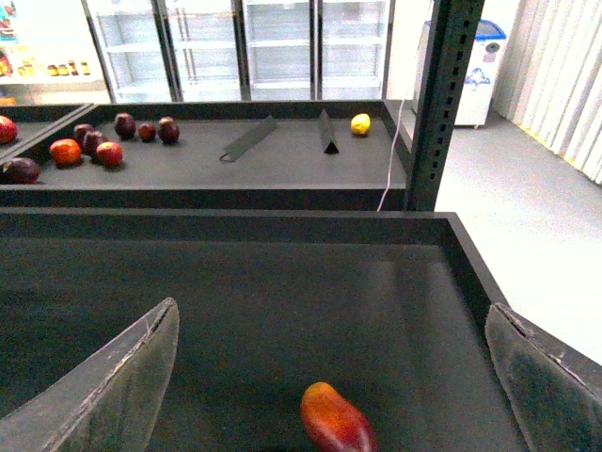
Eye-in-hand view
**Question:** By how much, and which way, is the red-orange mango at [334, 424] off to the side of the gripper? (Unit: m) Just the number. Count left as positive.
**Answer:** -0.031

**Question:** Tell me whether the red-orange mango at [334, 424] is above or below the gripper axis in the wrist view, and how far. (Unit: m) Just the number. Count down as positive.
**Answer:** +0.350

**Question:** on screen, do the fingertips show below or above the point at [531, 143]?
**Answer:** below

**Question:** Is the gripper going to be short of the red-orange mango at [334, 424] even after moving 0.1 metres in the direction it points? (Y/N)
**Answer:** Y

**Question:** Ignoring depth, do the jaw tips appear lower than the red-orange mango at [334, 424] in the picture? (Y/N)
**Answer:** N

